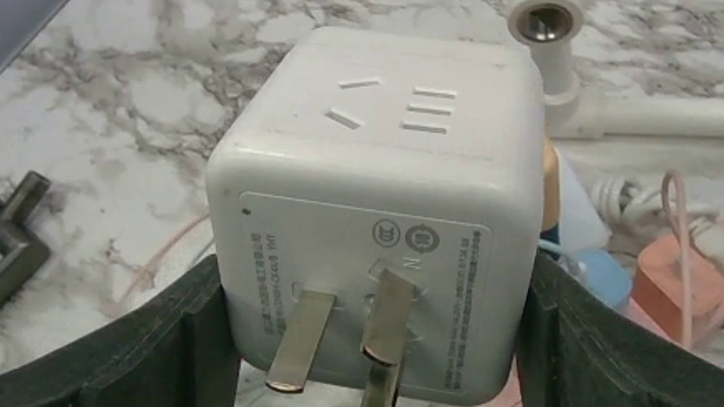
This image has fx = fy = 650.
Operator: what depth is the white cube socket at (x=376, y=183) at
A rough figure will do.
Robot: The white cube socket at (x=376, y=183) sits about 0.10 meters away.
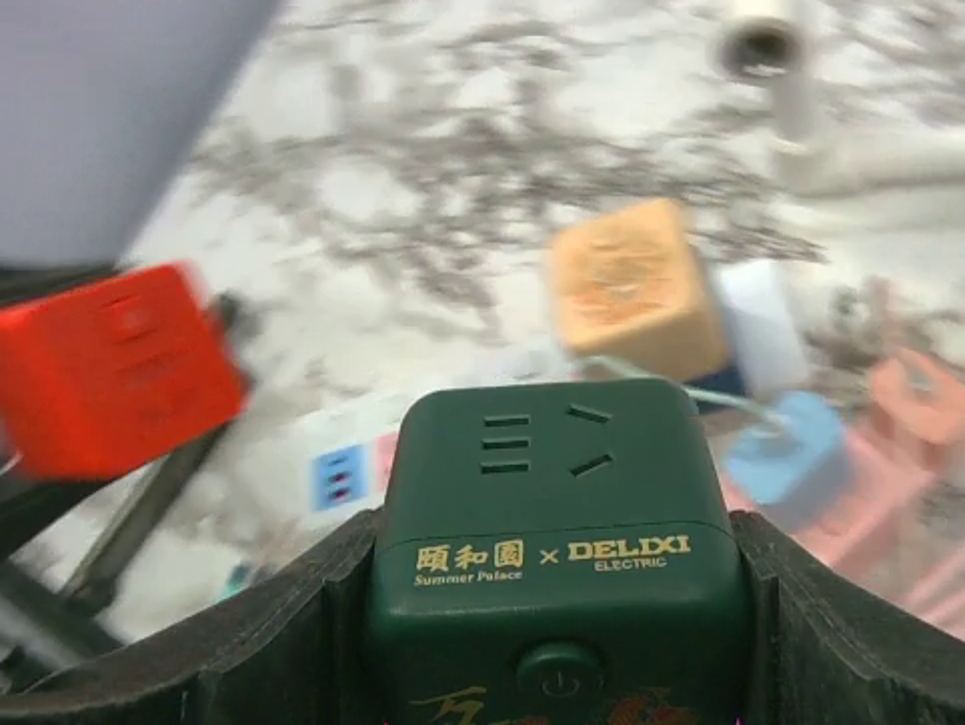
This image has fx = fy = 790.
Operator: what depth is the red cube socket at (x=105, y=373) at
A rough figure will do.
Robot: The red cube socket at (x=105, y=373) sits about 0.26 meters away.
